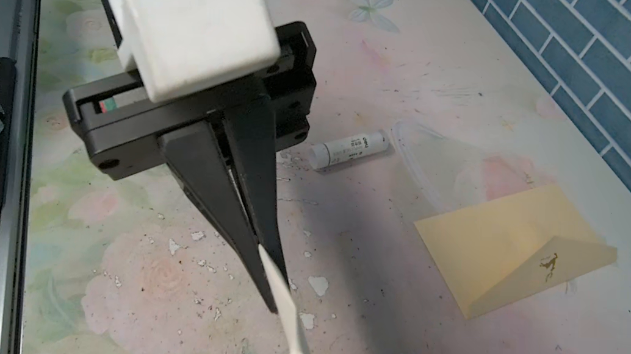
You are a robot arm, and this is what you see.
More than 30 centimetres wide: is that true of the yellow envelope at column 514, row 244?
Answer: no
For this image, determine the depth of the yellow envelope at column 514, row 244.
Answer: 47.2 centimetres
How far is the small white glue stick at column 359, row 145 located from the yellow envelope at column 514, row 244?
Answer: 20.5 centimetres
